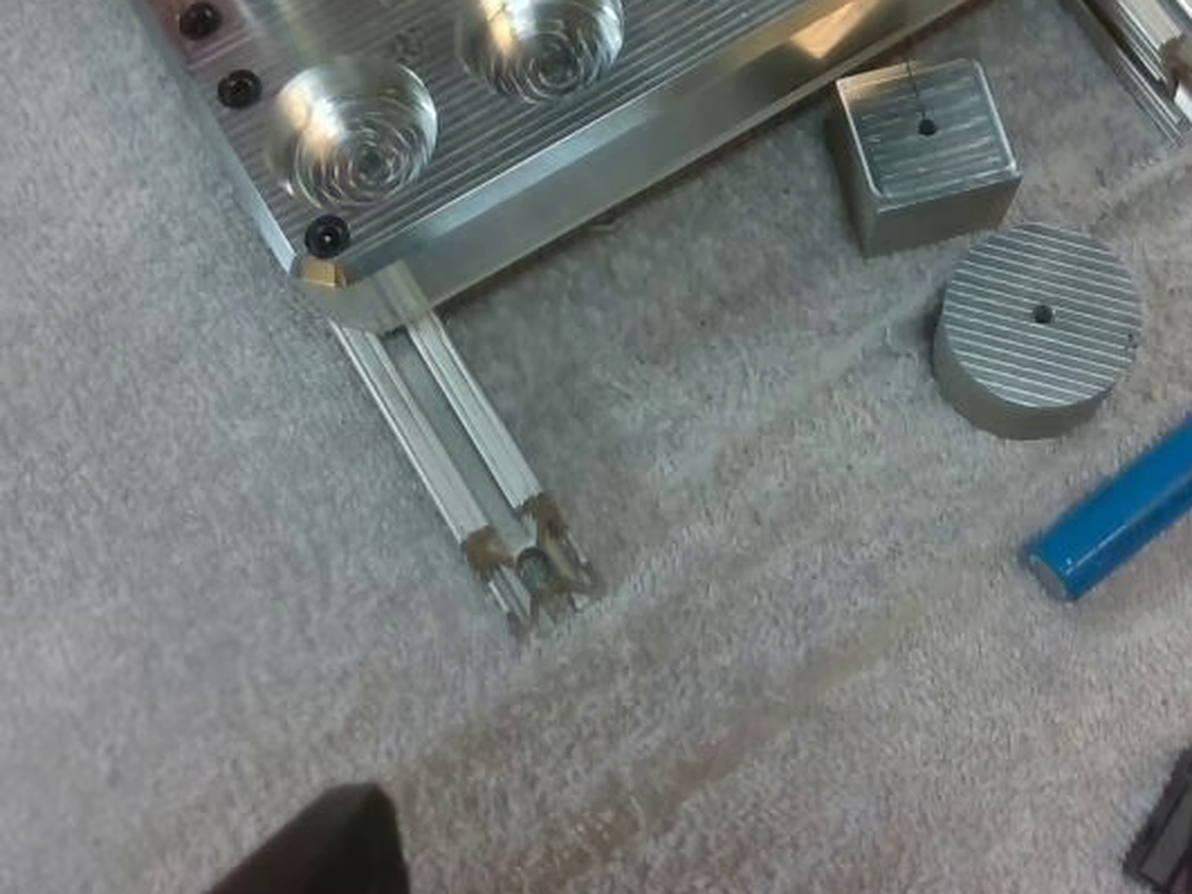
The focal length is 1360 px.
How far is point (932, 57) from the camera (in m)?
0.395
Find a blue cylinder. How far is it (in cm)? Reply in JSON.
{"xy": [1145, 497], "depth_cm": 34.2}
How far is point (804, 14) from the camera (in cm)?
33.8
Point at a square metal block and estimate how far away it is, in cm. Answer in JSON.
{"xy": [921, 149], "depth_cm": 35.5}
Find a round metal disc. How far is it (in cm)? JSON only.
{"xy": [1033, 320], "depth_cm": 34.3}
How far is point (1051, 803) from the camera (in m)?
0.336
